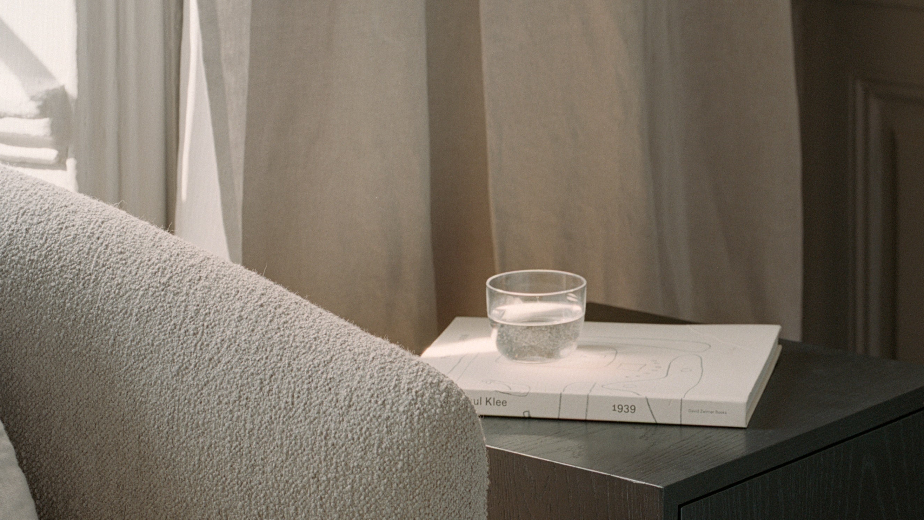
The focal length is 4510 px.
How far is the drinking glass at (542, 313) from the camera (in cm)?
360.7
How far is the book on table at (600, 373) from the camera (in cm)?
357.5
